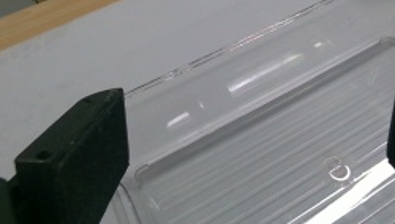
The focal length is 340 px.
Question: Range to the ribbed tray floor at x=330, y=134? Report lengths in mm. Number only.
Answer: 249

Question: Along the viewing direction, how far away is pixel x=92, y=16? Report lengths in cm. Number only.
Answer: 38.3

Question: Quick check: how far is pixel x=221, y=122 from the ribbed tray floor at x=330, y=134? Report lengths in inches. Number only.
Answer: 3.3

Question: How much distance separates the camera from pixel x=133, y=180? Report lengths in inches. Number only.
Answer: 10.2

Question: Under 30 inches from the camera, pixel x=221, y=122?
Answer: Yep

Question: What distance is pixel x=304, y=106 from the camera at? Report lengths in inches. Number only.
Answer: 10.5

